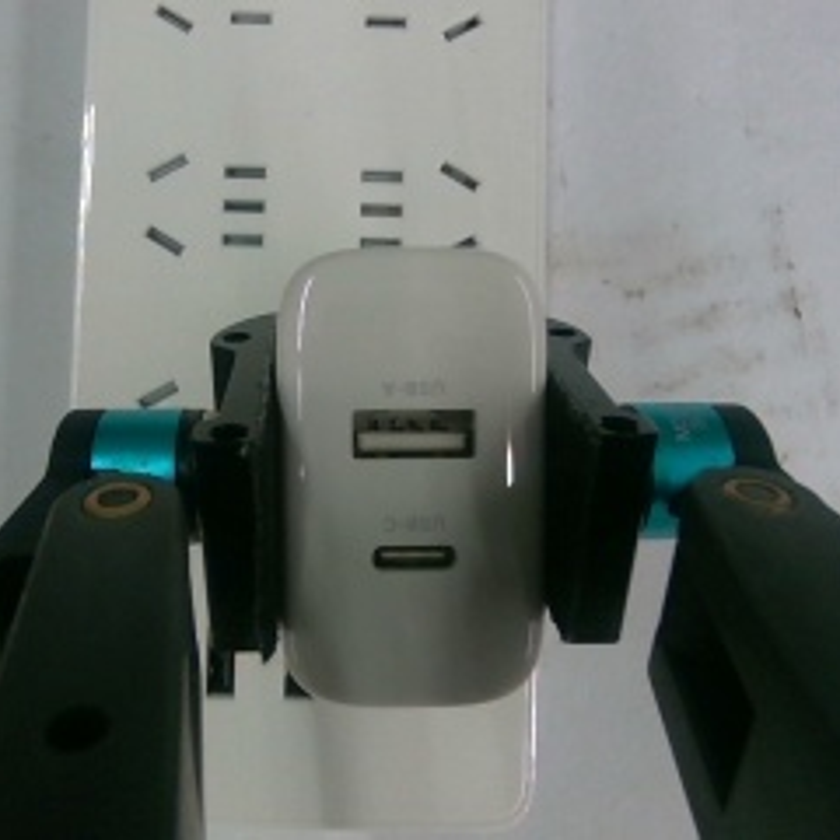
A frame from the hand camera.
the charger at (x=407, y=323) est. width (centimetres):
3.2
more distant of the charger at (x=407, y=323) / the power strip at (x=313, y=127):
power strip
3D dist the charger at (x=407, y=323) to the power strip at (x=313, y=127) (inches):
2.5
